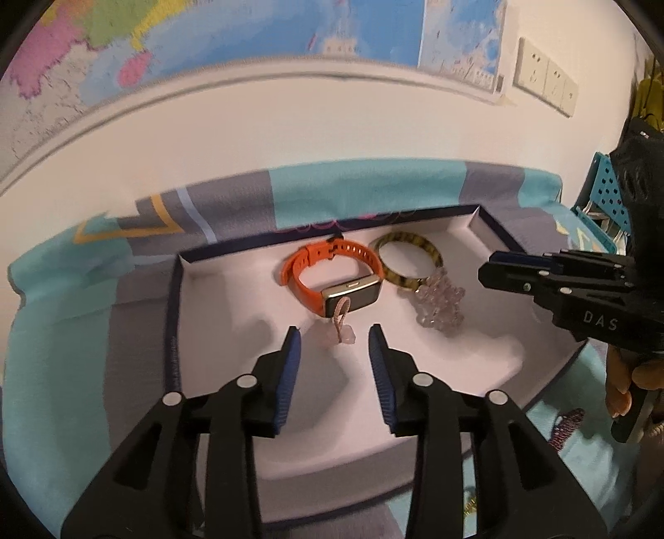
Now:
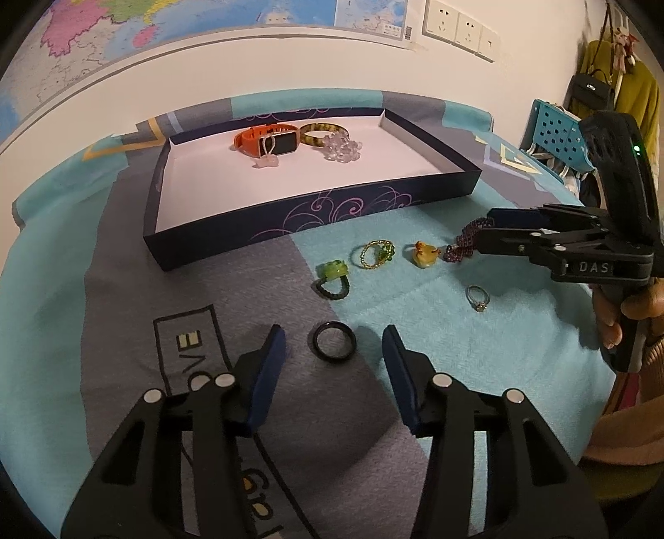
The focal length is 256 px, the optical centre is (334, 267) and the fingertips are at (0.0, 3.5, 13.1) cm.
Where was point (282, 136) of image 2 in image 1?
[360, 290]
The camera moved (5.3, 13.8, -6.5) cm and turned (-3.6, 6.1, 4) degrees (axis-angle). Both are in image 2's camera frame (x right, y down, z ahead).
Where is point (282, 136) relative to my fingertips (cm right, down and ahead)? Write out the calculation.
Same point in image 1: (360, 290)
Lens distortion: too large to triangulate
Depth by eye ≈ 23.2 cm
Right of the camera ≈ -5.3 cm
Down from the camera ≈ -13.4 cm
From the fingertips = (right, down, depth) - fingertips = (-5.3, -13.4, 23.2) - (0.0, 3.5, 13.1) = (-5.3, -16.9, 10.1) cm
Would the fingertips close on that exact spot? no
